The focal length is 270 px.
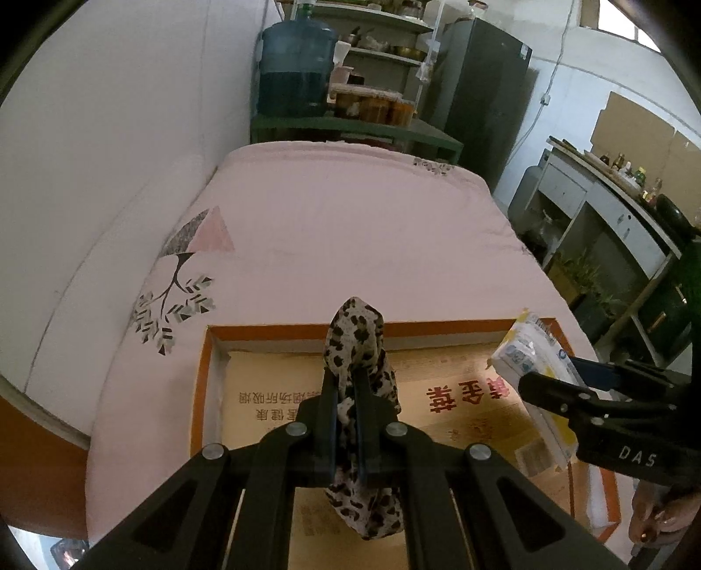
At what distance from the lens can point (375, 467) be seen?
0.214ft

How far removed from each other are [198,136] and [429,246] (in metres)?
0.40

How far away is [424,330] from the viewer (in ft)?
0.59

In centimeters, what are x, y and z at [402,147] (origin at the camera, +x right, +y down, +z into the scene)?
(40.3, -117.2, 171.0)

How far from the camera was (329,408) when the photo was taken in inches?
3.52

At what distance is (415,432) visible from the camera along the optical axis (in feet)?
0.25

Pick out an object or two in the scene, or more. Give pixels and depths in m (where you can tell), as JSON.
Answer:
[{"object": "orange-rimmed cardboard box", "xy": [200, 394], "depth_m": 0.125}, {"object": "water jug", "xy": [298, 70]}, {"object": "pink bed", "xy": [350, 228], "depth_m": 0.297}, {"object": "leopard-print scrunchie", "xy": [357, 346], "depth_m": 0.110}]

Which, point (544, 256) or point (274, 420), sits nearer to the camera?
point (274, 420)

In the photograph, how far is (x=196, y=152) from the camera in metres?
0.33

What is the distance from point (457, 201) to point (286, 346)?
384 millimetres

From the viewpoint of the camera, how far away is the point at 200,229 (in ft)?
0.86

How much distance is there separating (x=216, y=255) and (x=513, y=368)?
0.866 ft

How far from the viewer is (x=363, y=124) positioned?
0.78m

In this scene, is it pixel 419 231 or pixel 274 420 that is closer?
pixel 274 420

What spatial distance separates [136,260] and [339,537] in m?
0.29

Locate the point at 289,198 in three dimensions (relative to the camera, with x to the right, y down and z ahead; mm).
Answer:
(-76, -140, 324)

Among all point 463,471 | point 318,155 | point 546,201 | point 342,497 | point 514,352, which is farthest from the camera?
point 546,201

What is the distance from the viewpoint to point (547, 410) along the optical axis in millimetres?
113
